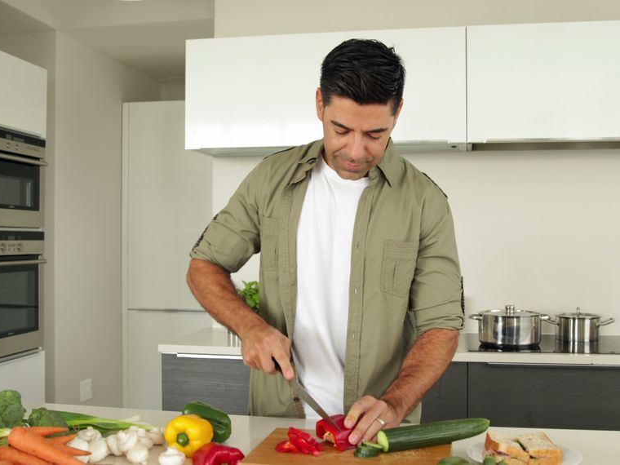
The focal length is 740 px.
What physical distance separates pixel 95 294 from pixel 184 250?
670mm

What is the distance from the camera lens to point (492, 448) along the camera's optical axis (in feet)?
4.88

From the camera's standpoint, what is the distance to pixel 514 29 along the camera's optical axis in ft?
10.7

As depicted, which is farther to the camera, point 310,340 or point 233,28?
point 233,28

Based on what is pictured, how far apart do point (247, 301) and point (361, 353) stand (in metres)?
1.61

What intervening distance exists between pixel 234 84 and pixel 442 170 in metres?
1.11

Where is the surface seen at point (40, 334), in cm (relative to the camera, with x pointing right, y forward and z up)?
(-153, 426, -58)

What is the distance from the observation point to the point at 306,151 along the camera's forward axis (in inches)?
80.4

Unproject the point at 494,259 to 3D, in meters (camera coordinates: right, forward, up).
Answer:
(0.92, 3.69, -0.13)

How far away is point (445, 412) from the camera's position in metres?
3.05

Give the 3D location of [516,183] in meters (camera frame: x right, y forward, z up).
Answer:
(1.03, 3.67, 0.24)

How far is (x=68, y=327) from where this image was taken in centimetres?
473

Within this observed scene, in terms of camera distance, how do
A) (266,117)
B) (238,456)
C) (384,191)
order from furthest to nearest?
(266,117)
(384,191)
(238,456)

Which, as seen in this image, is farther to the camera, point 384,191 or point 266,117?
point 266,117

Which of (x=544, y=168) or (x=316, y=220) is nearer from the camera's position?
(x=316, y=220)

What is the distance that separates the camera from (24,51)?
465 centimetres

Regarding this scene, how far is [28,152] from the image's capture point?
402 cm

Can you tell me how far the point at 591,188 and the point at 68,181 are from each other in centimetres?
311

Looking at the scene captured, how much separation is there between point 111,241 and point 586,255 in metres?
3.19

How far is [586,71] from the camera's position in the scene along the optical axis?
322 cm

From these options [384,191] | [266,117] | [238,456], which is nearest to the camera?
[238,456]

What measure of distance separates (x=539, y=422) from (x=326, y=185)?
5.30 feet

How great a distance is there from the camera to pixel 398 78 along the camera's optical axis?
1702 mm
